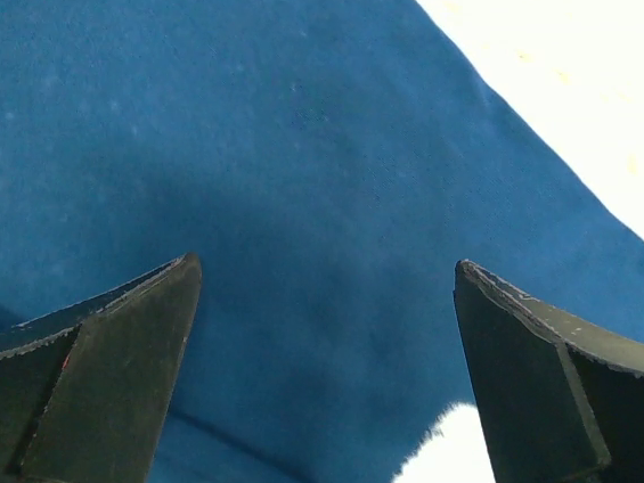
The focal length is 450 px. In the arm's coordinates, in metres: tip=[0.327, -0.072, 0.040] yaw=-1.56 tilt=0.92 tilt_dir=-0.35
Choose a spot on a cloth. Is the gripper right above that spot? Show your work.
Cloth: pixel (251, 105)
Going straight down, the gripper lands at: (300, 259)
Error right in the picture ~ -0.019 m
Error up in the picture ~ 0.057 m
Picture right, in the arm's axes = (cos(yaw), sin(yaw)) = (cos(-1.56), sin(-1.56)) = (0.011, -1.000)
Picture up, in the arm's axes = (-sin(yaw), cos(yaw)) = (1.000, 0.011)
Move = error right * picture right + error up * picture up = -0.019 * (0.011, -1.000) + 0.057 * (1.000, 0.011) = (0.057, 0.020) m
Goal = tip + move = (0.327, -0.072) + (0.057, 0.020) = (0.384, -0.052) m
Length of the move = sqrt(0.057**2 + 0.020**2) = 0.060 m
Lined up (within 0.02 m)? 0.060 >= 0.02, so no
